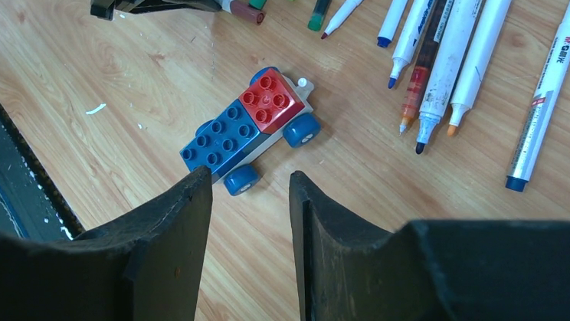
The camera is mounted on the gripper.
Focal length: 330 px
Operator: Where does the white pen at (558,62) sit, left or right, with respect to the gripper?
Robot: right
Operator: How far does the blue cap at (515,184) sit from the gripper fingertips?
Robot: roughly 16.0 cm
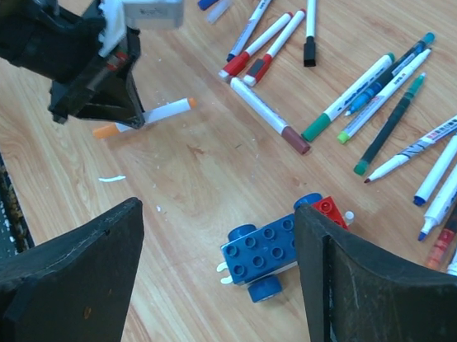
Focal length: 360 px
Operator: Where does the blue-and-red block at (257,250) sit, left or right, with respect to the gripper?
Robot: right
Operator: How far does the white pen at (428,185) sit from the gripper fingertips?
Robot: roughly 22.3 cm
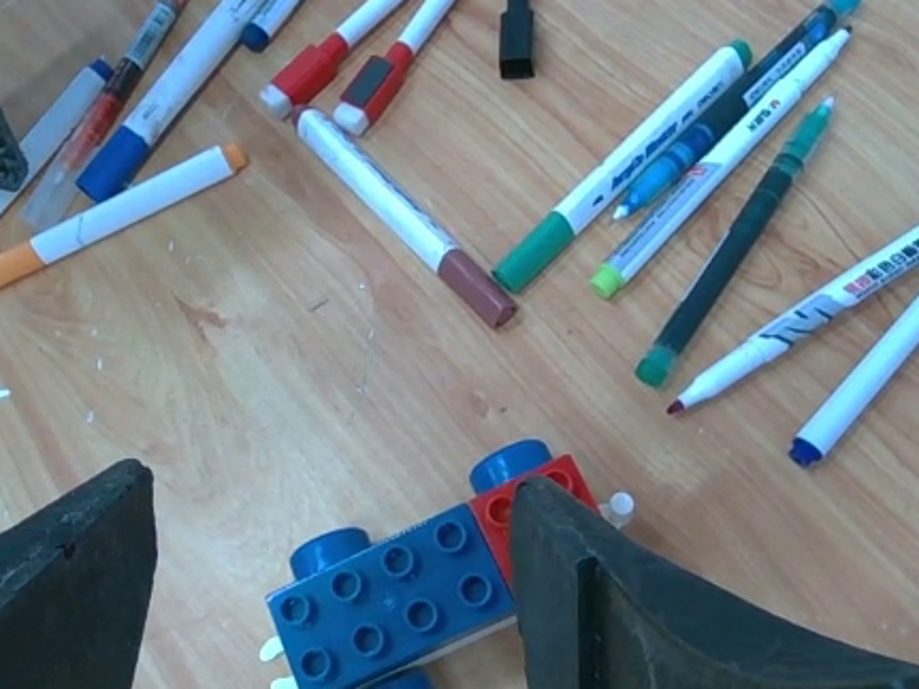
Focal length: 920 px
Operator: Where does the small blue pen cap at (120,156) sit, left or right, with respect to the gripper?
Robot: left
